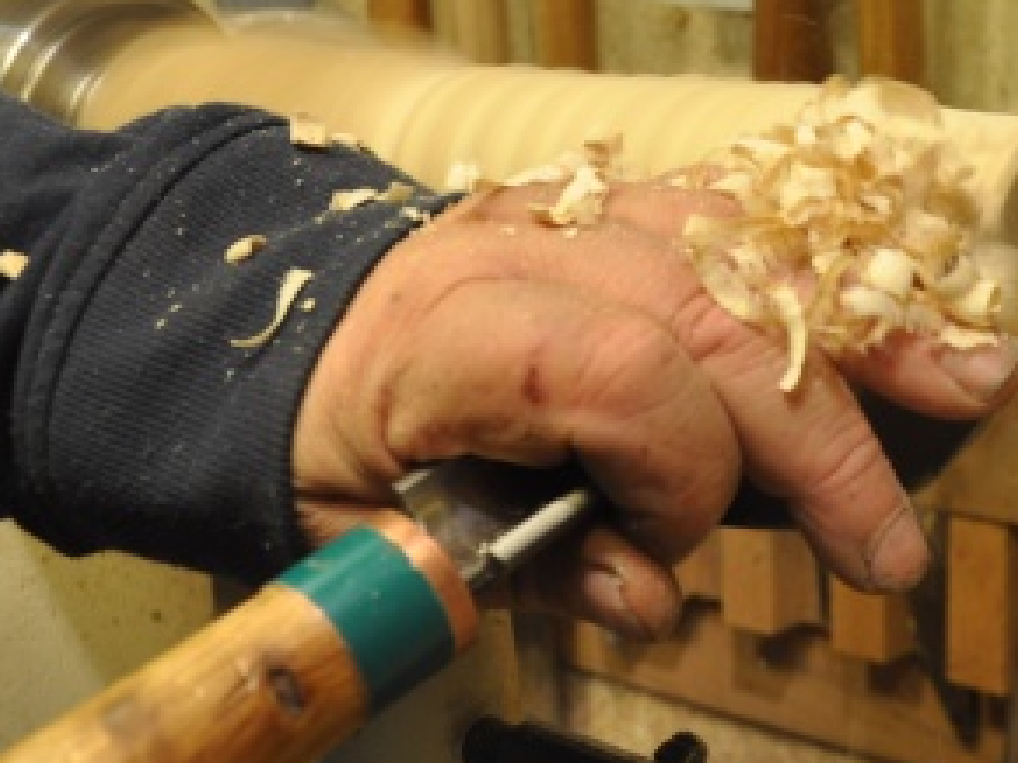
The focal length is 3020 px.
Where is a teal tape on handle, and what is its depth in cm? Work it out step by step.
Pixel: (376, 610)
Edge pixels: (323, 547), (432, 673)
Size in pixels = √((432 − 323)² + (673 − 547)²) = 167 px
True size ≈ 3.6 cm
Depth = focal length × true size / size in pixels = 3020 × 3.6 / 167 = 65.1 cm
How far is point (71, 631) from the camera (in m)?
1.059
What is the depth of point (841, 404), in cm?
74.0
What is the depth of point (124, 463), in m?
0.739
